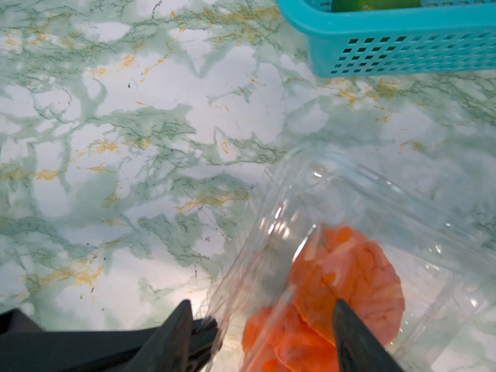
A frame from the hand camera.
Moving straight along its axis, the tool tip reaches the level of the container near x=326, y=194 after 13.4 cm.
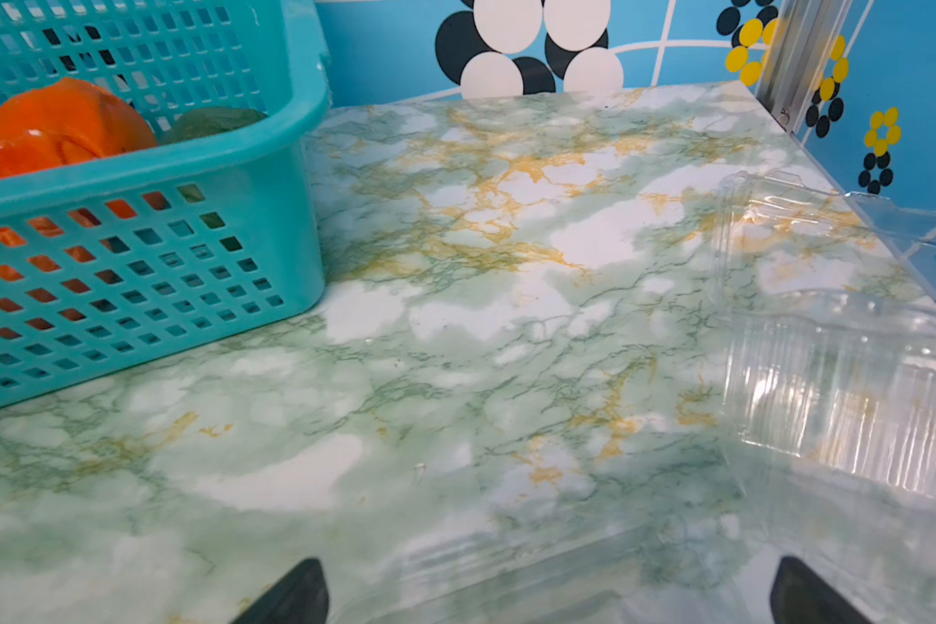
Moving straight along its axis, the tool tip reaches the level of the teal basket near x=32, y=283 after 9.1 cm.
